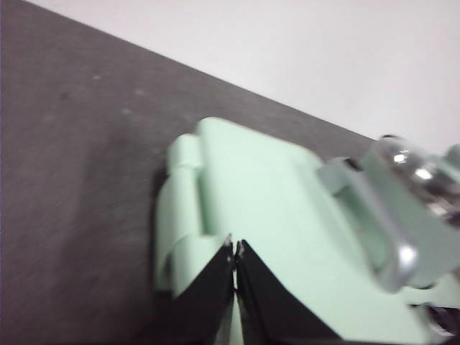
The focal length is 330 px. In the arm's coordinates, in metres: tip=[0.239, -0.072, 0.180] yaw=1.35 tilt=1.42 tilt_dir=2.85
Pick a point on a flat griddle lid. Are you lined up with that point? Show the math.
Flat griddle lid: pixel (287, 238)
Spot straight below the gripper: below the image
Gap right in the image ≈ 0.071 m
Gap up in the image ≈ 0.101 m
Image right, in the arm's axes = (cos(yaw), sin(yaw)) = (cos(1.35), sin(1.35)) = (0.219, 0.976)
Image up, in the arm's axes = (-sin(yaw), cos(yaw)) = (-0.976, 0.219)
Move = gap right × image right + gap up × image up = 0.071 × (0.219, 0.976) + 0.101 × (-0.976, 0.219) = (-0.083, 0.091) m
New position = tip + move = (0.239, -0.072) + (-0.083, 0.091) = (0.156, 0.019) m
Length of the move = √((-0.083)² + 0.091²) = 0.123 m
Lined up (within 0.02 m)? 0.123 ≥ 0.02, so no
